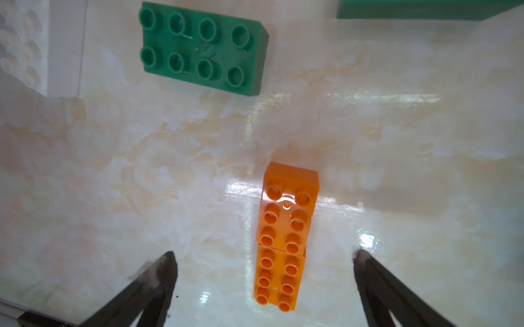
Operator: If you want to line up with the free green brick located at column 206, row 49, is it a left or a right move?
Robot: left
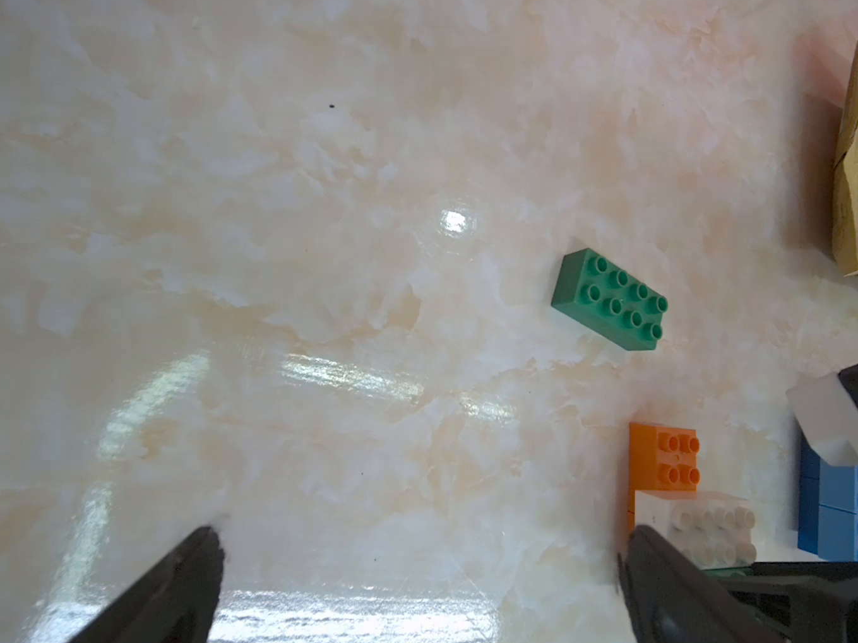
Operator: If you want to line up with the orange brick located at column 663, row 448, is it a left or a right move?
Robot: right
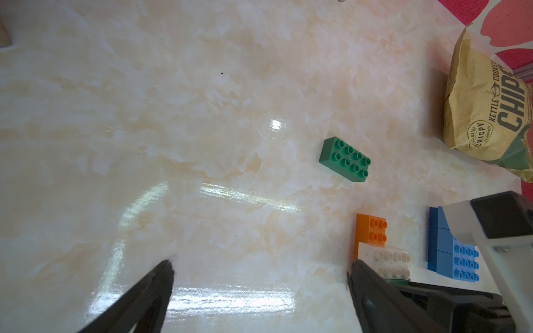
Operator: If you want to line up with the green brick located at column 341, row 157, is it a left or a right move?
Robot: right
